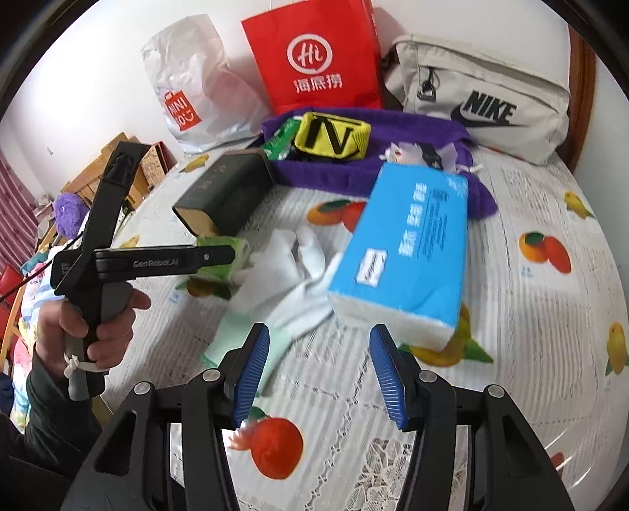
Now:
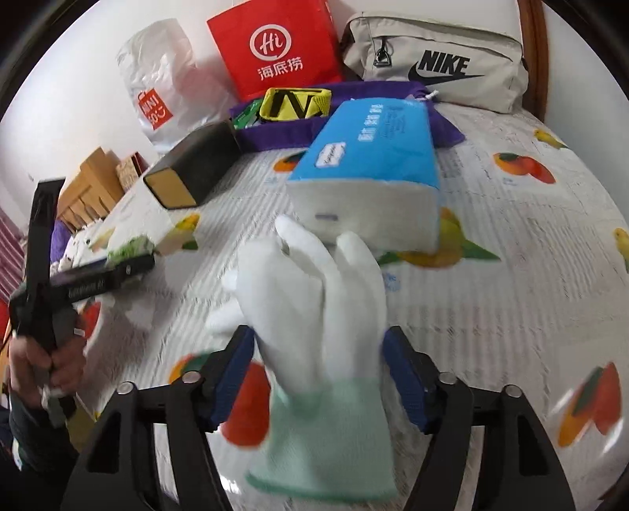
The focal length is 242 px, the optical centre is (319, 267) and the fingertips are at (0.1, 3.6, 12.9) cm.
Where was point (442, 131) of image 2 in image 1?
[477, 204]
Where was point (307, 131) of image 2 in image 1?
[344, 182]
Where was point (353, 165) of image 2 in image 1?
[389, 292]
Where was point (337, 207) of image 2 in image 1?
[368, 316]
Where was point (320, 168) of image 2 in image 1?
[360, 283]
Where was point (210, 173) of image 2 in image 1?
[240, 210]
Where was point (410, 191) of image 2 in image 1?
[432, 324]
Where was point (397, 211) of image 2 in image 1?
[418, 330]
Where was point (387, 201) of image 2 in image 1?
[411, 324]
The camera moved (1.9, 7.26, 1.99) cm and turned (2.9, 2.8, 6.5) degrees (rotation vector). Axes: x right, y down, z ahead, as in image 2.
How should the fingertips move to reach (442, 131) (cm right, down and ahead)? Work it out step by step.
Match in image 1: (477, 204)
Lens distortion: too large to triangulate
Depth by eye ≈ 21.2 cm
Right of the camera ≈ 13.5 cm
Down from the camera ≈ -15.0 cm
Offset = (right, down, depth) − fingertips = (13.5, -15.0, 21.2) − (0.1, 3.6, 12.9) = (13.4, -18.6, 8.3) cm
Between the fingers? no
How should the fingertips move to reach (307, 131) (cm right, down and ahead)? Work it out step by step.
Match in image 1: (344, 182)
Lens distortion: too large to triangulate
Depth by eye ≈ 25.8 cm
Right of the camera ≈ -1.5 cm
Down from the camera ≈ -16.2 cm
Offset = (right, down, depth) − fingertips = (-1.5, -16.2, 25.8) − (0.1, 3.6, 12.9) = (-1.6, -19.8, 12.9) cm
Between the fingers? no
